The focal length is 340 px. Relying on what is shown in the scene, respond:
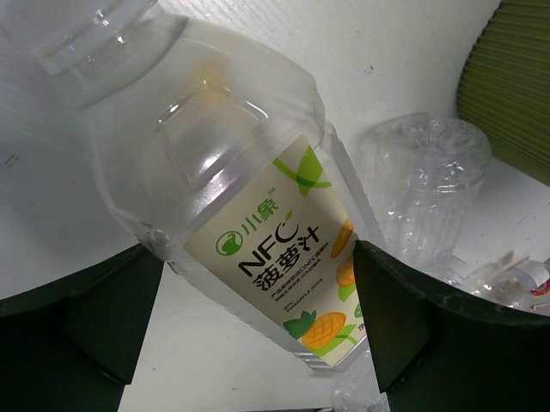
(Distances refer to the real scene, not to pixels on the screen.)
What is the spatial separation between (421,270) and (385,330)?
11.30 inches

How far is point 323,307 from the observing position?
0.503ft

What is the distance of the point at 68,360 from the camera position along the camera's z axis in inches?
3.19

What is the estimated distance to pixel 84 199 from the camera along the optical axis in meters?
0.168

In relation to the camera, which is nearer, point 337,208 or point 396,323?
point 396,323

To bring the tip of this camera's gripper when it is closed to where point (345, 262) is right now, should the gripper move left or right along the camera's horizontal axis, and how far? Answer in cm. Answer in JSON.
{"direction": "right", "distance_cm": 3.9}

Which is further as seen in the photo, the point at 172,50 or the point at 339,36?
the point at 339,36

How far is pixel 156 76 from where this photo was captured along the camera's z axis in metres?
0.141

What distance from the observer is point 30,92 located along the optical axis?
0.439 ft

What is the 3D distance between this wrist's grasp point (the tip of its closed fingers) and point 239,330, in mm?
166

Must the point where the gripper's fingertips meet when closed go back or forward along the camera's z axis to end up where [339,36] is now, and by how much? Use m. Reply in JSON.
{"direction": "forward", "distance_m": 0.024}

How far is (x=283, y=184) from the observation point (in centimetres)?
11.8

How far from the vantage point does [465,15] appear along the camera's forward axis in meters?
0.197

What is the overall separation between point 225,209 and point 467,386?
0.257 ft

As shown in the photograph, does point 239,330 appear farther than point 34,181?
Yes

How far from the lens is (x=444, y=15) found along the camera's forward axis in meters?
0.191

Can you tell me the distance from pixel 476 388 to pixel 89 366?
0.305 ft

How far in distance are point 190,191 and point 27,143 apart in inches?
3.38

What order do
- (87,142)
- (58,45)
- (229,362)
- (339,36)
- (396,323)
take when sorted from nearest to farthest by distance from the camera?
1. (396,323)
2. (58,45)
3. (87,142)
4. (339,36)
5. (229,362)

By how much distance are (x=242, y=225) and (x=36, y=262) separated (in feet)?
0.432

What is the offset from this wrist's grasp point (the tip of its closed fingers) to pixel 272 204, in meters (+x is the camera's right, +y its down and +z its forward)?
(0.007, -0.018, -0.031)

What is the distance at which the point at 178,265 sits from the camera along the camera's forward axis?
121 millimetres

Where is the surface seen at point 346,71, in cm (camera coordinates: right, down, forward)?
(4.4, -7.7, 18.7)

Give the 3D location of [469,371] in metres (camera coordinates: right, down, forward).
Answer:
(0.038, 0.031, 0.063)

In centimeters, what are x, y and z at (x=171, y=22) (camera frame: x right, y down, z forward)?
(-4.1, -7.8, 14.0)

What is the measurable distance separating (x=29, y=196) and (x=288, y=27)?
14.6cm

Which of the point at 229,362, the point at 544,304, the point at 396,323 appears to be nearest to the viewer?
the point at 396,323
